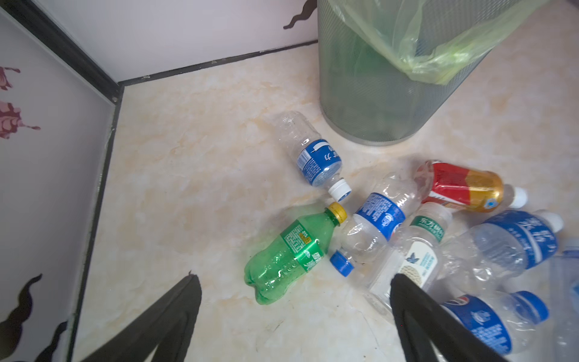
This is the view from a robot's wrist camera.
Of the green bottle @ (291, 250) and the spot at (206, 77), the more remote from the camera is the spot at (206, 77).
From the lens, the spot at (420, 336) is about 7.9 cm away.
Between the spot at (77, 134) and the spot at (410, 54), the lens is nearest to the spot at (410, 54).
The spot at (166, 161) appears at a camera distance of 39.6 cm.
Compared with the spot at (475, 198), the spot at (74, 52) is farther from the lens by 14.3 cm.
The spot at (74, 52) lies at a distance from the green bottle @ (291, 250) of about 58.5 cm.
